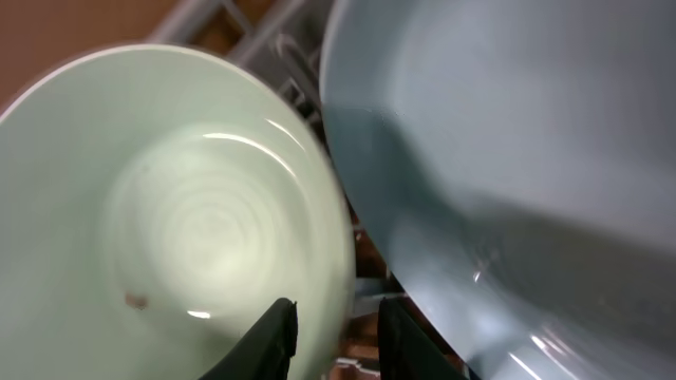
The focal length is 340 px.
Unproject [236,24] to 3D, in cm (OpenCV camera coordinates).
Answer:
(-5.9, -9.8, 20.3)

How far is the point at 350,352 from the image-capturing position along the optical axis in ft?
0.633

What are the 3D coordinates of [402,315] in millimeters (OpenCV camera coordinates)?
(16, 29, 78)

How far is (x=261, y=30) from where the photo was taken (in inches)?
7.94

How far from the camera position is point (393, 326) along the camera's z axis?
75 millimetres

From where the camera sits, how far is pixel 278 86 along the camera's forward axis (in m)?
0.212

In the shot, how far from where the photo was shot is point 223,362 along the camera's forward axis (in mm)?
60

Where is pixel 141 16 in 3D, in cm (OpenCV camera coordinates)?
(-10.9, -9.7, 19.1)

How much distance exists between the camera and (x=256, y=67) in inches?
8.15

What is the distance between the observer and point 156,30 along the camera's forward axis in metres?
0.187

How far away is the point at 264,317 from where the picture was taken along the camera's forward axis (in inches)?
3.09

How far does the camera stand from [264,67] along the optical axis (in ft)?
0.681
